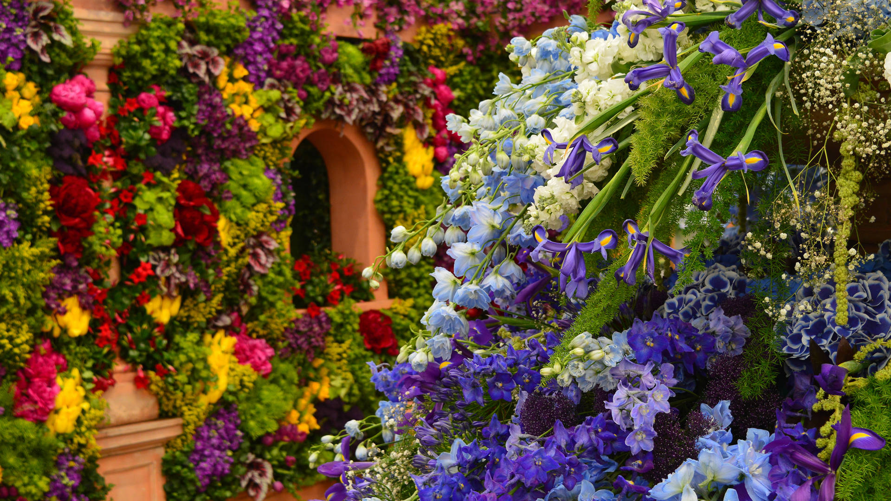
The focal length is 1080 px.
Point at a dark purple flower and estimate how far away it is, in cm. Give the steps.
Position in the image: (739, 63)
Opposite edges: (721, 86), (772, 38)
Span in pixels = sqrt((772 - 721)^2 + (86 - 38)^2) = 70 px
Actual span: about 7.4 cm
Distance = focal length * actual span / span in pixels = 1080 * 7.4 / 70 = 114.2 cm
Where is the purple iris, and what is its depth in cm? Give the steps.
Position in the image: (575, 258)
Opposite edges: (535, 250), (615, 247)
Span in pixels = sqrt((615 - 535)^2 + (250 - 247)^2) = 80 px
Actual span: about 8.6 cm
Distance = focal length * actual span / span in pixels = 1080 * 8.6 / 80 = 116.1 cm
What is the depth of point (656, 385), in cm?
119.7
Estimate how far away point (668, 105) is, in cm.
117.3
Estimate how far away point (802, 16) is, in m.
1.184
